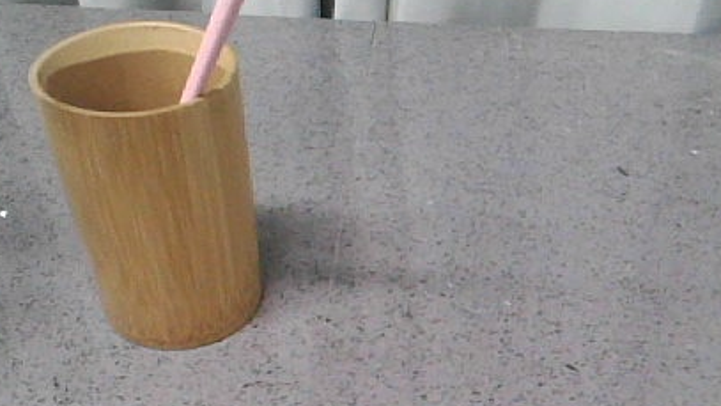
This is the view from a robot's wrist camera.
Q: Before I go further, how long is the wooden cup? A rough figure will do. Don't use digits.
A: Fifteen centimetres
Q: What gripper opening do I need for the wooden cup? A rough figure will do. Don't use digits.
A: Eight centimetres
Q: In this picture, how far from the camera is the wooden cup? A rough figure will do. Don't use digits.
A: Thirty-five centimetres
